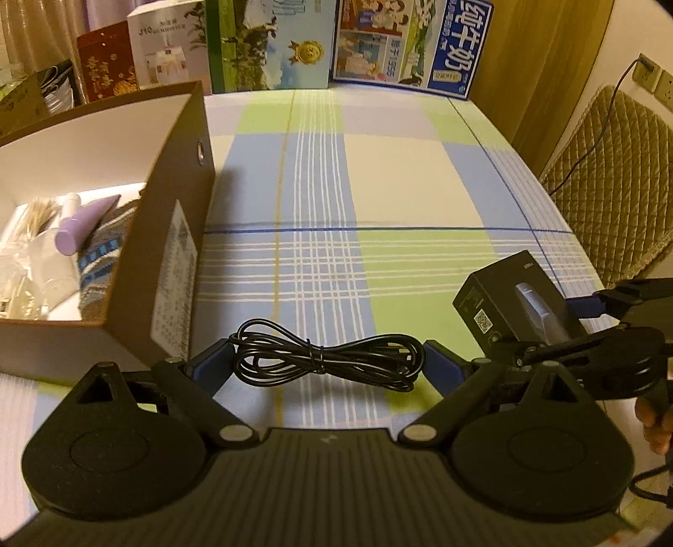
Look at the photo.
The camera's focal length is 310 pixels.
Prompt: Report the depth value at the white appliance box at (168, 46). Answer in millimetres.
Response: About 363 mm.

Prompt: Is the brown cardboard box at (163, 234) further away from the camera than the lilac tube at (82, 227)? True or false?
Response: False

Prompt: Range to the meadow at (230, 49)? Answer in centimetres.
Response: Roughly 39.6 cm.

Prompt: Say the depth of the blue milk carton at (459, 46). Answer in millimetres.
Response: 435 mm from the camera.

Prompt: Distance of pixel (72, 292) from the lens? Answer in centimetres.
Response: It's 22.0 cm away.

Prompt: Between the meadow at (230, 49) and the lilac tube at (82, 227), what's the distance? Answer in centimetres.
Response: Around 36.2 cm, point to point.

